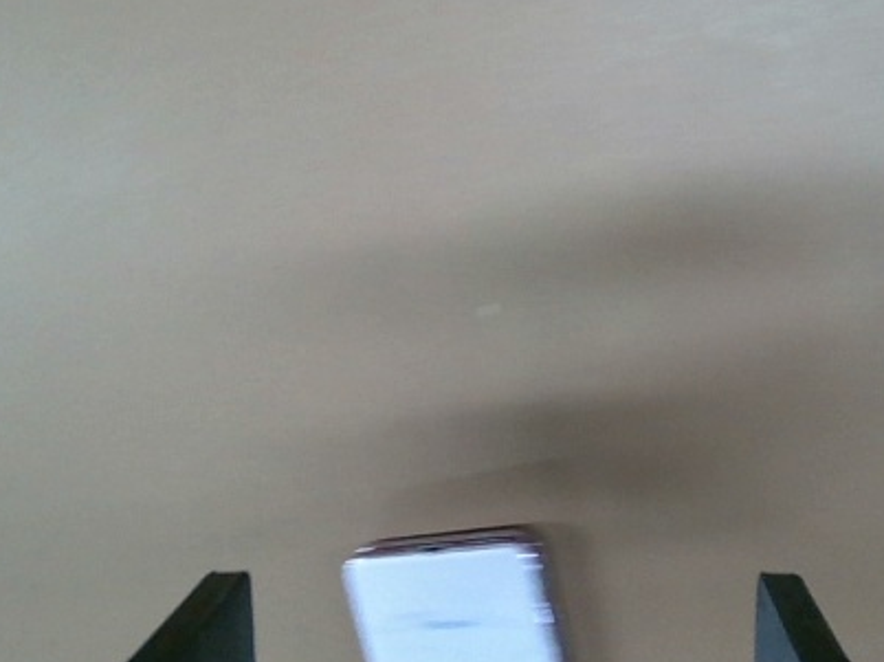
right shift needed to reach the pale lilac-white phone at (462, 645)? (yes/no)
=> no
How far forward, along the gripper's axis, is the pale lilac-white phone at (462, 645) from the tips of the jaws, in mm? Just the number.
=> 142
